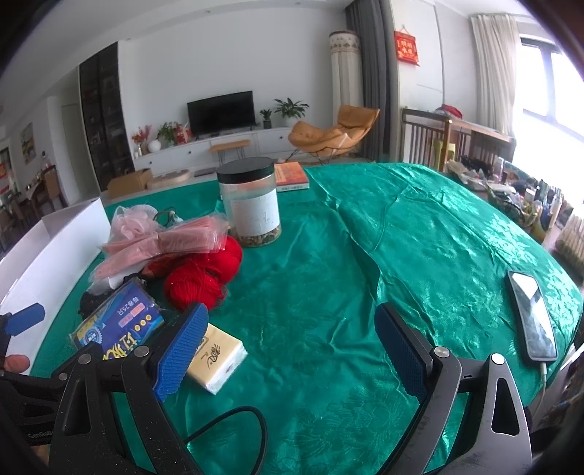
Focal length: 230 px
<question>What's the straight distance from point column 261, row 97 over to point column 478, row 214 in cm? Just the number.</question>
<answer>251.9</answer>
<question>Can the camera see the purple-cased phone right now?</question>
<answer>No</answer>
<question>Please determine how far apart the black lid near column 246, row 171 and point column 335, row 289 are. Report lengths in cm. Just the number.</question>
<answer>20.1</answer>
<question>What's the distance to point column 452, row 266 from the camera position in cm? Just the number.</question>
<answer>28.4</answer>
